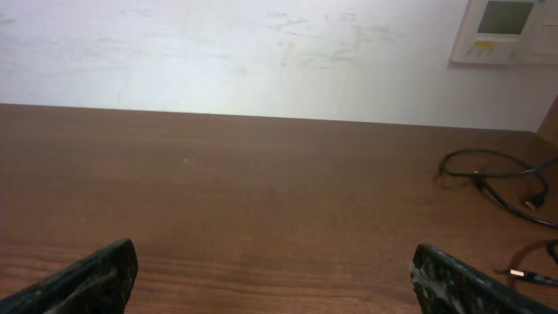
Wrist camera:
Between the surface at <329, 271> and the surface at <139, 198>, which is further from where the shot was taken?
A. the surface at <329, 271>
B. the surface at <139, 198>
B. the surface at <139, 198>
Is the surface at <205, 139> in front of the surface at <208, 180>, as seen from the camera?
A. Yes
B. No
B. No
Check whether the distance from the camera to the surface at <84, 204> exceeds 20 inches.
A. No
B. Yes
A. No
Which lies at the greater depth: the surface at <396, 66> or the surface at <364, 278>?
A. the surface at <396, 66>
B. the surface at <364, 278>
A. the surface at <396, 66>
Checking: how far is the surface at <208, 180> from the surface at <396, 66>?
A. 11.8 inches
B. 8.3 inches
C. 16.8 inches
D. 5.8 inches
C. 16.8 inches
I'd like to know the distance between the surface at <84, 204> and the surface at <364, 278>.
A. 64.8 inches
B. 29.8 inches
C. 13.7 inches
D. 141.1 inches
C. 13.7 inches
